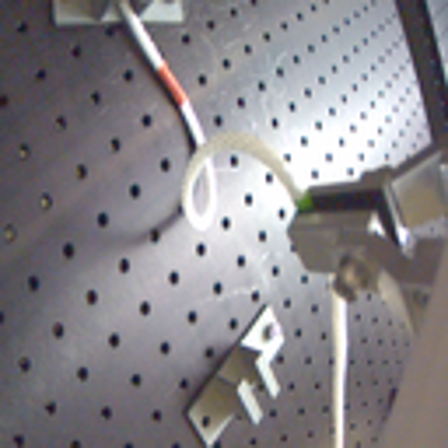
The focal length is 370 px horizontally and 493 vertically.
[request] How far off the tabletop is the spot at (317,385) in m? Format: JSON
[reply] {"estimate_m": 0.000}
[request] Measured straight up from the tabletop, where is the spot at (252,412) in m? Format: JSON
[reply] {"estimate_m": 0.029}
